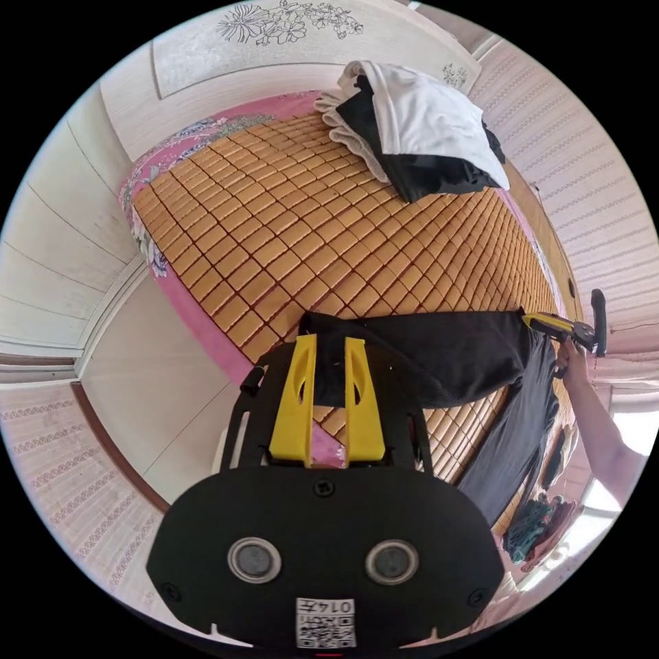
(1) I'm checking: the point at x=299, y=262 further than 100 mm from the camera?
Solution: yes
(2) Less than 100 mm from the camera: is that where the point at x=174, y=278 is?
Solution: no
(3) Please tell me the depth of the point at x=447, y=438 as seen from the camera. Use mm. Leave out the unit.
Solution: 280
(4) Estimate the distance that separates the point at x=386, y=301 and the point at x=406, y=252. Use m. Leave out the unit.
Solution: 0.094
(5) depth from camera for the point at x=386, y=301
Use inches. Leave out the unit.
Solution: 10.2
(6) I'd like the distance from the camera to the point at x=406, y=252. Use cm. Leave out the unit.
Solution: 27.7
